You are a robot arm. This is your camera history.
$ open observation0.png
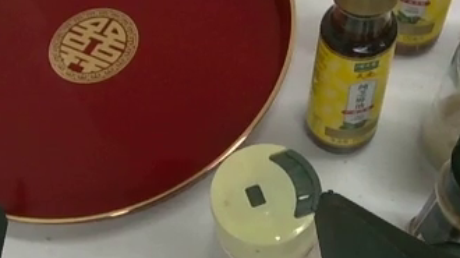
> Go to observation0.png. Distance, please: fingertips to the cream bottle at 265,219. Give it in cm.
9.0 centimeters
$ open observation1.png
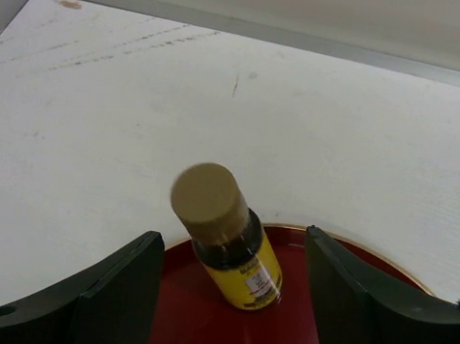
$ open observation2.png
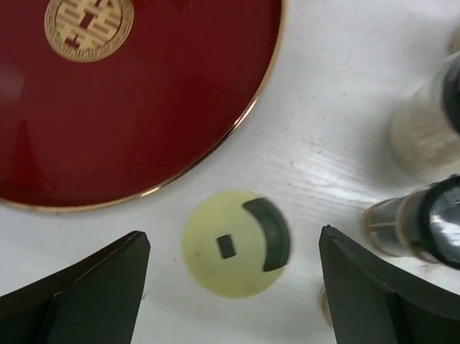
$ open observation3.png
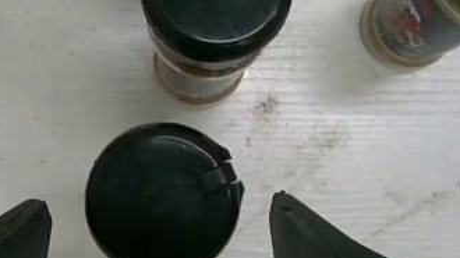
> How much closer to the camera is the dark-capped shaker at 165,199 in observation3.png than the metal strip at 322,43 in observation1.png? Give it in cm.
23.7 centimeters
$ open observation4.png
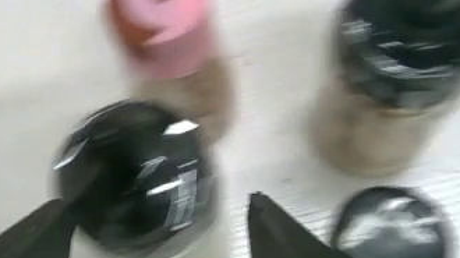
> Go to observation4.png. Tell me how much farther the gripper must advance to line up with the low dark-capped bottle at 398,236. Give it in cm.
1.5 centimeters
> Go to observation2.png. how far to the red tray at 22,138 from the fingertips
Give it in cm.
21.6 centimeters
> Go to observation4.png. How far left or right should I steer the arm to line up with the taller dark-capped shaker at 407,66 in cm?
9.4 centimeters right
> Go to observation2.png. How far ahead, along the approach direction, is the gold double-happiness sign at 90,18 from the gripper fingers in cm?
20.6 centimeters
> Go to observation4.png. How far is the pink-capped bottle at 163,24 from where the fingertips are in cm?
11.1 centimeters
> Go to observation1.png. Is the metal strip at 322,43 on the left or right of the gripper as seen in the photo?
Right
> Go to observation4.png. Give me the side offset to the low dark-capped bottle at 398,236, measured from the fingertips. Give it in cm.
8.2 centimeters right
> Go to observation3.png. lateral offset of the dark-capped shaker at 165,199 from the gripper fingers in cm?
0.2 centimeters right
